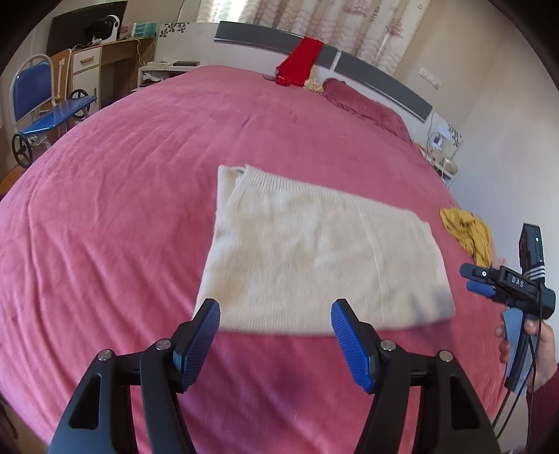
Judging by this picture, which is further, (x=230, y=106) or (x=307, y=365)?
(x=230, y=106)

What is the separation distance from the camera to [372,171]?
0.55 meters

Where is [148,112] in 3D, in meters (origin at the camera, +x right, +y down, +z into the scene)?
(-0.353, -0.361, 0.439)

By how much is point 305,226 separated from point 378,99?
1.70m

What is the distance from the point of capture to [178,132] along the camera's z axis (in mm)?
397

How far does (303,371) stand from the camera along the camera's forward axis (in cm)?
19.4

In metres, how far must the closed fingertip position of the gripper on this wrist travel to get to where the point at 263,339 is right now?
0.10

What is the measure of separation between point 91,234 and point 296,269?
27.4 cm

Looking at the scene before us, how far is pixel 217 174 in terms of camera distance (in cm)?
31.5

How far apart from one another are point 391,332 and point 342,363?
0.10 metres

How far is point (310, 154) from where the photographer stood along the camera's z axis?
0.48 meters

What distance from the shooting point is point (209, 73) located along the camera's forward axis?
2.900ft

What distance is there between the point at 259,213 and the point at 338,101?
129.7 centimetres

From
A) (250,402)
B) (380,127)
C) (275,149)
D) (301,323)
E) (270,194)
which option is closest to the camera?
(250,402)

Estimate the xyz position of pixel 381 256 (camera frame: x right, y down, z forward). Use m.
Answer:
(0.162, 0.022, 0.296)

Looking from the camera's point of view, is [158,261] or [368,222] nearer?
[158,261]

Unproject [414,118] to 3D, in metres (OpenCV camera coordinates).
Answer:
(1.193, -1.062, 1.318)

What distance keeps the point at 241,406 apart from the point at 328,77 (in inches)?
72.26

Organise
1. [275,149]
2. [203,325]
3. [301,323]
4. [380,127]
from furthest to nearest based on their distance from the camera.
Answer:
[380,127], [275,149], [301,323], [203,325]

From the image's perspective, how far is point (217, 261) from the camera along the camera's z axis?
22.0cm

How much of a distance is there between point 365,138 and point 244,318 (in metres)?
0.88

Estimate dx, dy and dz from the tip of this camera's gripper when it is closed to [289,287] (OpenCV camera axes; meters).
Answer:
(0.016, 0.015, 0.100)

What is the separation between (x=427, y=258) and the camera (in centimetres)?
33.9

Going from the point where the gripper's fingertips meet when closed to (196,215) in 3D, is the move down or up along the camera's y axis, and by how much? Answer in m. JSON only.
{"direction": "up", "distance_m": 0.069}

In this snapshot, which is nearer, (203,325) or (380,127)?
(203,325)

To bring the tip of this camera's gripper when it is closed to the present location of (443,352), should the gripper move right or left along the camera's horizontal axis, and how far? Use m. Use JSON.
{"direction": "right", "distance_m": 0.070}

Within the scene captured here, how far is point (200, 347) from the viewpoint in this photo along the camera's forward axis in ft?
0.25
